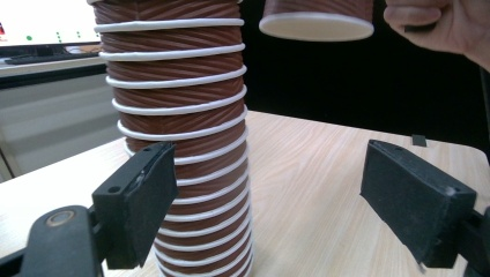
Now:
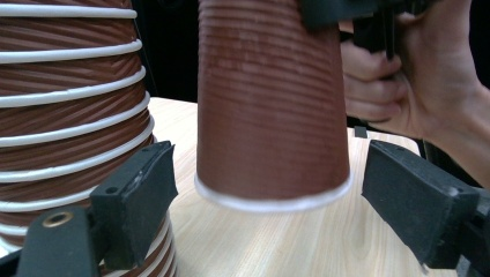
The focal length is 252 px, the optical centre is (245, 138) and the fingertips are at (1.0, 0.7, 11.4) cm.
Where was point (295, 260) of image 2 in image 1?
[357, 252]
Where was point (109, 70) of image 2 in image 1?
[217, 93]
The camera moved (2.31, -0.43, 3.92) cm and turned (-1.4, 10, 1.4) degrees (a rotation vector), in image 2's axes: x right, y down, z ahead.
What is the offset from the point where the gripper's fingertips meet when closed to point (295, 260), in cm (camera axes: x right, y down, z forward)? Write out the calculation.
Same point in image 1: (357, 252)
Lens distortion: small
Without the rotation = (357, 252) rotated by (1.4, -10, -1.4) degrees = (309, 236)
Parallax in y = 236 - 260 = -24 px
Pixels from centre = 236 - 138 = 98 px
Depth = (focal length × move down - pixels from centre × move ahead) / parallax = (252 × (-0.43) - 98 × 3.92) / (-24) = (-108.36 - 384.16) / (-24) = -492.52 / (-24) = 20.5 cm
Right of the camera = (x - centre x) × depth / focal length = (295 - 245) × 20.5 / 252 = 4.1 cm
Down from the camera = (y - centre y) × depth / focal length = (260 - 138) × 20.5 / 252 = 9.9 cm
From the fingertips = (right, down, depth) - fingertips = (4.1, 9.9, 20.5) - (1.0, 0.7, 11.4) = (3.1, 9.2, 9.1) cm
Between the fingers? no
